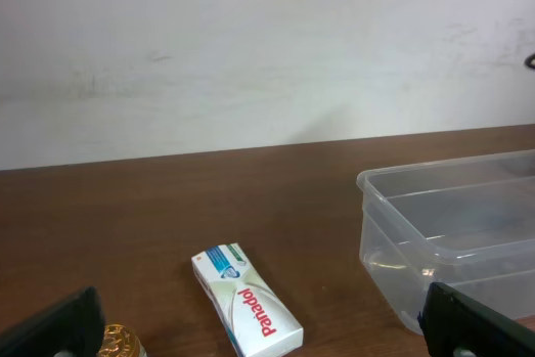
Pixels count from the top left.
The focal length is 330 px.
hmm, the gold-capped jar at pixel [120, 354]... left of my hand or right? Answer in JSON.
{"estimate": "left"}
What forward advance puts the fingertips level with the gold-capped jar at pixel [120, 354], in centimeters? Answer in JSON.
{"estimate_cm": 7.0}
